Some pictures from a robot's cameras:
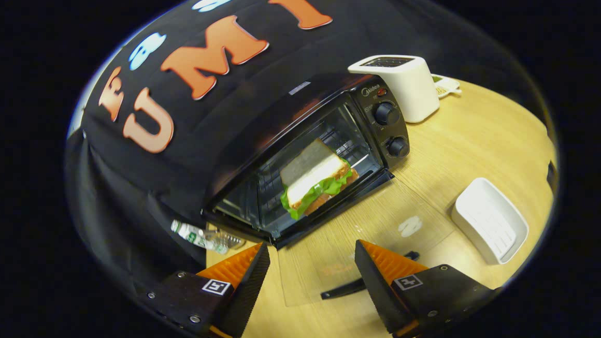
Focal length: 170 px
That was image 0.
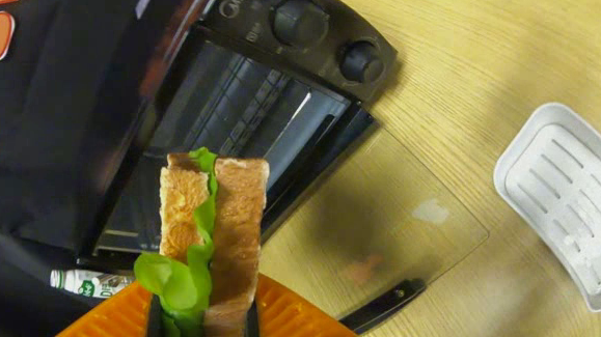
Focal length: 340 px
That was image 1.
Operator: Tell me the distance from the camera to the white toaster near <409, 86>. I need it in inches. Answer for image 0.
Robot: 9.2
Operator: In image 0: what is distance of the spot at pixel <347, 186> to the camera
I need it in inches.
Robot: 10.1
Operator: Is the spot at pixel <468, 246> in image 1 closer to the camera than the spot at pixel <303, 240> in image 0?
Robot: Yes.
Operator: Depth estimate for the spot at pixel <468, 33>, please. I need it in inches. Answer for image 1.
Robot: 9.7
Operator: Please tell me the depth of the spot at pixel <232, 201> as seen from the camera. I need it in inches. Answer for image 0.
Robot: 9.6
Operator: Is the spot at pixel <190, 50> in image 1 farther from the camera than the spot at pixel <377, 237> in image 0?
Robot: No.
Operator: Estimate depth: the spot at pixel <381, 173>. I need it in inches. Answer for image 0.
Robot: 9.8
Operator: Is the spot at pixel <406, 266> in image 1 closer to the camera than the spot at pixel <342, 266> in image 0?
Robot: No.
